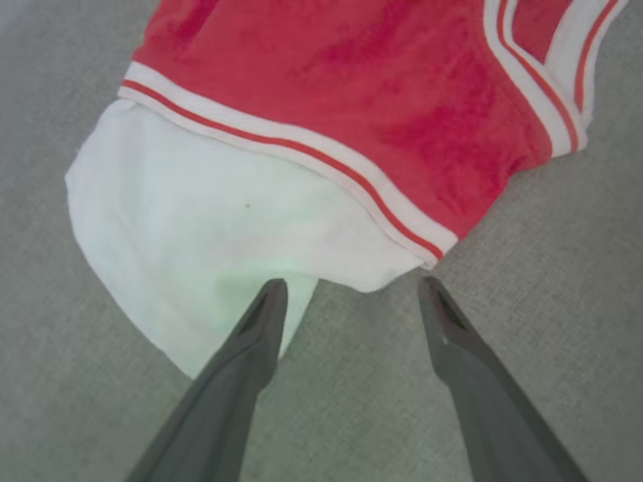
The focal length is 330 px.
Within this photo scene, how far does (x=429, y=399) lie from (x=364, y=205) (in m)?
0.087

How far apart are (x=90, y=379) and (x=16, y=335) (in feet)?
0.162

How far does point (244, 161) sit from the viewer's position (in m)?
0.151

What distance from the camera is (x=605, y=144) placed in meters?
0.133

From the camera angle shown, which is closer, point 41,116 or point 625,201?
point 625,201

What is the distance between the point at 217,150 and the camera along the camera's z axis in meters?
0.154

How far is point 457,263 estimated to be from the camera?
139 mm

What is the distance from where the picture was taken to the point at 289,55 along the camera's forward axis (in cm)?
15.0

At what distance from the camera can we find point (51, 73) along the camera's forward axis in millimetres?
202

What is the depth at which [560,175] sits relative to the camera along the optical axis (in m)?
0.135

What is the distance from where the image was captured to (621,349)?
127mm

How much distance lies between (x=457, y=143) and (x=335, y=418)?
0.130m

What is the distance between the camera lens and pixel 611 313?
12.9cm

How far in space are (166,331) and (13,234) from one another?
0.365 ft

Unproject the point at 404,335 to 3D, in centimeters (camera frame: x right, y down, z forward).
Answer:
(3.6, 4.1, 14.0)

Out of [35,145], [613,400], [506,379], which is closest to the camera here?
[506,379]

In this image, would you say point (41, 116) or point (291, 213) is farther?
point (41, 116)

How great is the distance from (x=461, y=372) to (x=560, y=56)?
158 millimetres

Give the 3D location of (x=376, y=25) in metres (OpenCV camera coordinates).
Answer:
(0.025, -0.100, 0.146)

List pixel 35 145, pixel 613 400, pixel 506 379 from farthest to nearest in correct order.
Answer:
pixel 35 145, pixel 613 400, pixel 506 379

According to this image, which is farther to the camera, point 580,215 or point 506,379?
point 580,215

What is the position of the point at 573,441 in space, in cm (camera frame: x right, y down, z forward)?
(10.5, 8.5, 12.6)

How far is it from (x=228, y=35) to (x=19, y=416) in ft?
0.677
